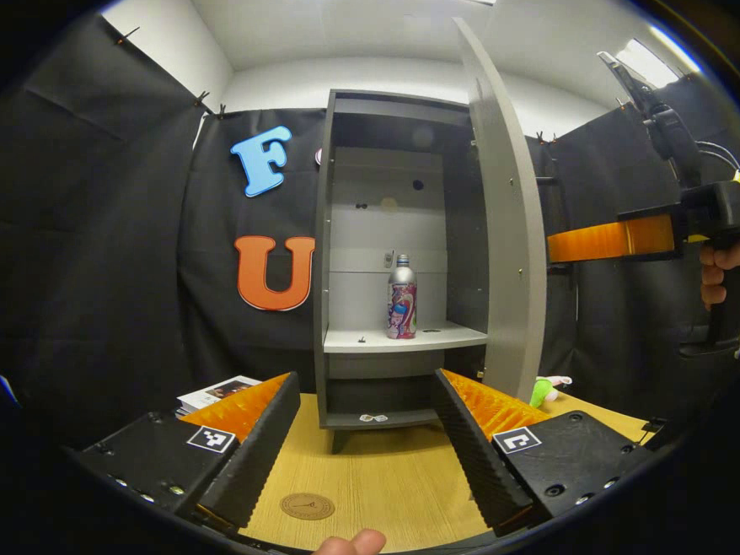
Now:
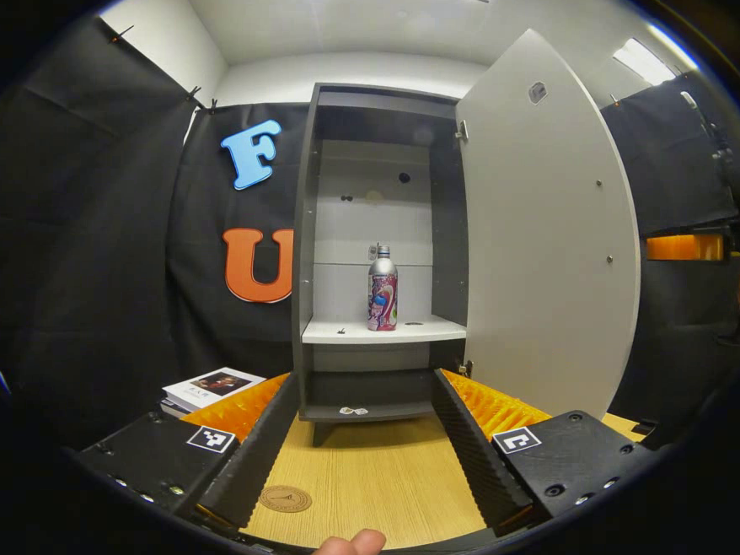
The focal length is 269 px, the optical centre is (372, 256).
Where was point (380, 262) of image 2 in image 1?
[400, 271]
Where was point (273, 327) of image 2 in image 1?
[287, 335]
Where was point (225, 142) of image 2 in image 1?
[235, 149]
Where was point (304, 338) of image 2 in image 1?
[326, 348]
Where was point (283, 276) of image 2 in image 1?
[296, 283]
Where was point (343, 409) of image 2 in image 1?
[363, 416]
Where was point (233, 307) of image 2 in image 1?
[246, 315]
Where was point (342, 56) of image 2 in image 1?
[349, 61]
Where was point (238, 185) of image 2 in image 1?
[249, 192]
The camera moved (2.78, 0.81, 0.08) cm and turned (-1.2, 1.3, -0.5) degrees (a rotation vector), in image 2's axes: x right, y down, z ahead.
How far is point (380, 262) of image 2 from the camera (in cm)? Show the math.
Match in image 1: (400, 271)
Lens distortion: small
Without the rotation = (400, 271) rotated by (1.2, -1.3, 0.5) degrees = (394, 266)
Parallax in x = 394 - 380 = 14 px
Pixels from centre = 394 - 372 = 22 px
Depth = (focal length × move right - pixels from centre × move ahead) / parallax = (269 × 2.78 - 22 × 0.08) / 14 = (747.82 - 1.76) / 14 = 746.06 / 14 = 53.3 cm
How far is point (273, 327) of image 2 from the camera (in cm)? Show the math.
Match in image 1: (287, 335)
Lens distortion: too large to triangulate
Depth ≈ 82.8 cm
